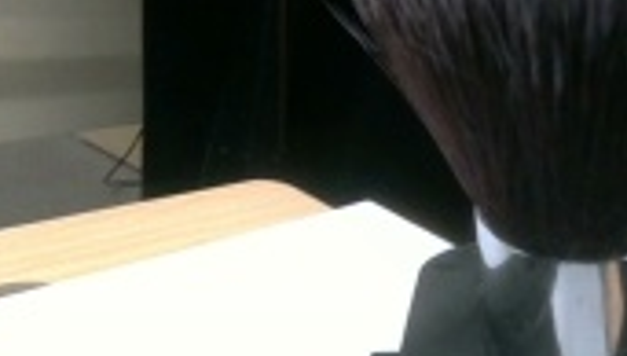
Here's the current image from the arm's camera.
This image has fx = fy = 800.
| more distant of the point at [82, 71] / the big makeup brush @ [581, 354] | point at [82, 71] |
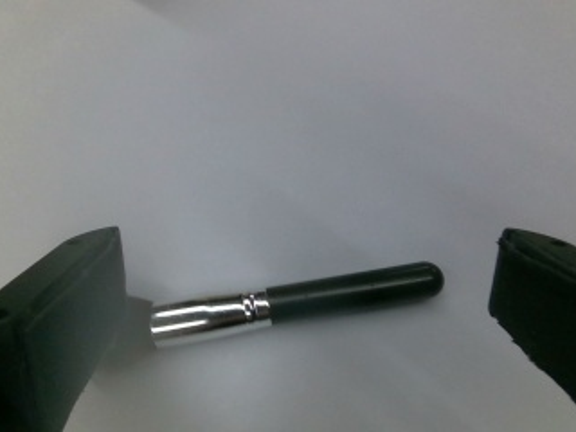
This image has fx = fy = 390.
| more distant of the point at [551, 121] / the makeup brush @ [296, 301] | point at [551, 121] |
